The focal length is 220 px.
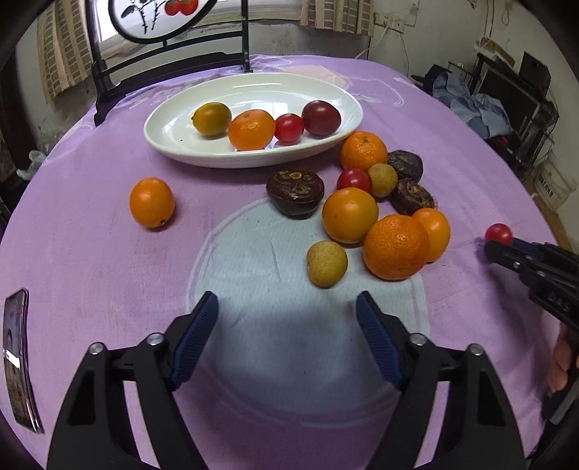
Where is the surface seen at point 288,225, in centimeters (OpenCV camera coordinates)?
(0.2, -0.9, 16.1)

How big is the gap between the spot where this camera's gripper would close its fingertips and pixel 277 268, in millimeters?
20

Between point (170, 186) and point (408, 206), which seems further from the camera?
point (170, 186)

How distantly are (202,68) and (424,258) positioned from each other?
0.513 metres

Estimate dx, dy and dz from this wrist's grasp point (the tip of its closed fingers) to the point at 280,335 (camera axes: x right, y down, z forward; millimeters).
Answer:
(-3, 20, -13)

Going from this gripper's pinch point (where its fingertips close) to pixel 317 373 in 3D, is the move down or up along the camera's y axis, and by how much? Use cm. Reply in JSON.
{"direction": "down", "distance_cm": 3.9}

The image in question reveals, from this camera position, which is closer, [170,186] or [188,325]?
[188,325]

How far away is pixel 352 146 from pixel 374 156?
2.1 centimetres

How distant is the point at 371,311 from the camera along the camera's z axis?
0.305 feet

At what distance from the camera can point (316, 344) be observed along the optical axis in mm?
115

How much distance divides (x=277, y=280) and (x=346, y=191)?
0.235 ft

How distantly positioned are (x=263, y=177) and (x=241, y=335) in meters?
0.128

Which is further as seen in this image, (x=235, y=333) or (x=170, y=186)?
(x=170, y=186)

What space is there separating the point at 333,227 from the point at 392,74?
0.577 meters

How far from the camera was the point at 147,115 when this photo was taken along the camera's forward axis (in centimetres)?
26.8

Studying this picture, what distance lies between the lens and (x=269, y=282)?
136 mm

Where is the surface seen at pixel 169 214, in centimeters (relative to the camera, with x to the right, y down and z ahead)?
(-8.8, -1.8, 15.2)

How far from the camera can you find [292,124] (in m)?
0.188

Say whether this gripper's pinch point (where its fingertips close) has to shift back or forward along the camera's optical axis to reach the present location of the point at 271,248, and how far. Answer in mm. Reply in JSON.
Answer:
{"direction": "forward", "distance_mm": 19}

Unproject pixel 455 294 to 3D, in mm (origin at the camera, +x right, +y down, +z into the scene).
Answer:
(129, 43, 129)

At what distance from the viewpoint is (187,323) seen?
0.082m

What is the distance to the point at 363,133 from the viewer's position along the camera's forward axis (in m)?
0.175

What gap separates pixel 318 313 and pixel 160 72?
53.8 cm

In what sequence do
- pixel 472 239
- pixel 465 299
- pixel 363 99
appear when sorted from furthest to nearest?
pixel 363 99, pixel 472 239, pixel 465 299

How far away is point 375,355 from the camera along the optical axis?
3.22 inches

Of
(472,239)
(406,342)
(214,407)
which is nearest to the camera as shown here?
(406,342)

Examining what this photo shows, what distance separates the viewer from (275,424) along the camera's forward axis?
88 mm
